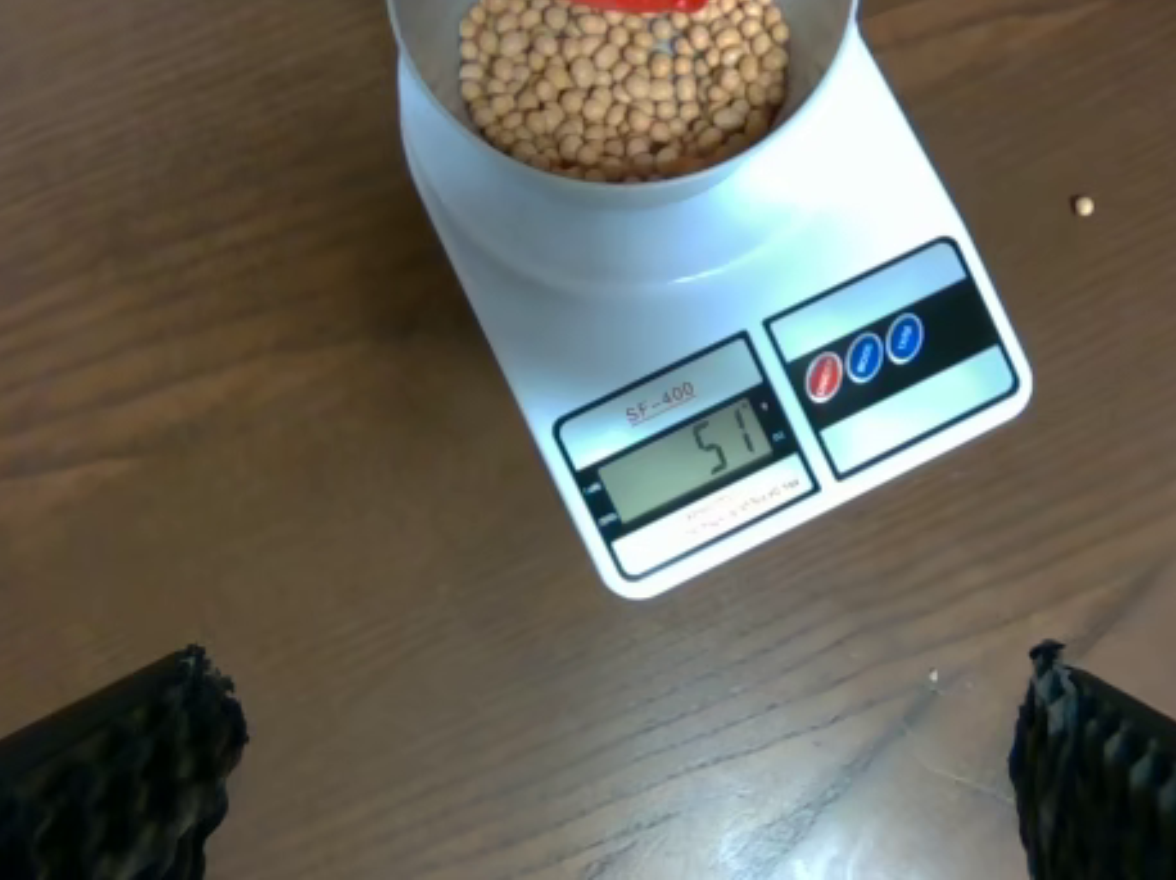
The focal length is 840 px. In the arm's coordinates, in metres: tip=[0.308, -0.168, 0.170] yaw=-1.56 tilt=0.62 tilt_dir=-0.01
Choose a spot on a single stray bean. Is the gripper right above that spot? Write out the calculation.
Single stray bean: pixel (1082, 206)
Going straight down, the gripper lands at: (623, 611)
Error right in the picture ≈ 0.158 m
Error up in the picture ≈ 0.138 m
Picture right, in the arm's axes = (cos(yaw), sin(yaw)) = (cos(-1.56), sin(-1.56)) = (0.011, -1.000)
Picture up, in the arm's axes = (-sin(yaw), cos(yaw)) = (1.000, 0.011)
Move = error right · picture right + error up · picture up = 0.158 · (0.011, -1.000) + 0.138 · (1.000, 0.011) = (0.140, -0.156) m
Goal = tip + move = (0.308, -0.168) + (0.140, -0.156) = (0.448, -0.324) m
Distance to move = √(0.140² + (-0.156)²) = 0.210 m
Lined up (within 0.02 m)? 0.210 ≥ 0.02, so no
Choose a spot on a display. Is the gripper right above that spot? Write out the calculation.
Display: pixel (689, 457)
Going straight down, the gripper lands at: (623, 611)
Error right in the picture ≈ 0.020 m
Error up in the picture ≈ 0.048 m
Picture right, in the arm's axes = (cos(yaw), sin(yaw)) = (cos(-1.56), sin(-1.56)) = (0.011, -1.000)
Picture up, in the arm's axes = (-sin(yaw), cos(yaw)) = (1.000, 0.011)
Move = error right · picture right + error up · picture up = 0.020 · (0.011, -1.000) + 0.048 · (1.000, 0.011) = (0.048, -0.019) m
Goal = tip + move = (0.308, -0.168) + (0.048, -0.019) = (0.356, -0.187) m
Distance to move = √(0.048² + (-0.019)²) = 0.052 m
Lined up (within 0.02 m)? 0.052 ≥ 0.02, so no
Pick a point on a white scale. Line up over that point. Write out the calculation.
White scale: pixel (689, 291)
Going straight down, the gripper lands at: (623, 611)
Error right in the picture ≈ 0.019 m
Error up in the picture ≈ 0.099 m
Picture right, in the arm's axes = (cos(yaw), sin(yaw)) = (cos(-1.56), sin(-1.56)) = (0.011, -1.000)
Picture up, in the arm's axes = (-sin(yaw), cos(yaw)) = (1.000, 0.011)
Move = error right · picture right + error up · picture up = 0.019 · (0.011, -1.000) + 0.099 · (1.000, 0.011) = (0.099, -0.018) m
Goal = tip + move = (0.308, -0.168) + (0.099, -0.018) = (0.407, -0.186) m
Distance to move = √(0.099² + (-0.018)²) = 0.101 m
Lined up already (within 0.02 m)? 0.101 ≥ 0.02, so no
